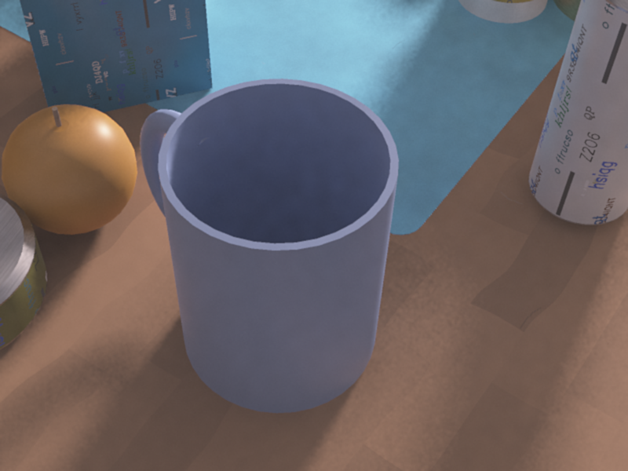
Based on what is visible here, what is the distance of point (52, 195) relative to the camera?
0.413m

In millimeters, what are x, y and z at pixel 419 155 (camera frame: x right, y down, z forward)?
(57, -43, 493)

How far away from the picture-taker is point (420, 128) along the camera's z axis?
1.665 ft

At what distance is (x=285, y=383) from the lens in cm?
37.3

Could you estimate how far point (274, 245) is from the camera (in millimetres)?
308

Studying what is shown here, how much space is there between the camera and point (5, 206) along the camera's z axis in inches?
16.42

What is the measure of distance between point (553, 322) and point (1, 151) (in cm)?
29.9

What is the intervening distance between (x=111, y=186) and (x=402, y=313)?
0.485 ft

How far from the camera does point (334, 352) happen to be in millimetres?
366

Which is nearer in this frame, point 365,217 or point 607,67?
point 365,217

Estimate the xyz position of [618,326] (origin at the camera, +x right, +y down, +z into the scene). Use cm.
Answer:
(14.2, 4.2, 42.5)

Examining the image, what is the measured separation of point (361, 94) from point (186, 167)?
7.39 inches

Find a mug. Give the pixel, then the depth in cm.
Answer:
(275, 191), 40.9 cm

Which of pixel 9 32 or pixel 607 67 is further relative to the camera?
pixel 9 32

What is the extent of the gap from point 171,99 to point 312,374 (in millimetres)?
214

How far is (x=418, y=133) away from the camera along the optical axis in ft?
1.656

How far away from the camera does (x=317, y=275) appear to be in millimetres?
321

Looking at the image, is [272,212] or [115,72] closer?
[272,212]
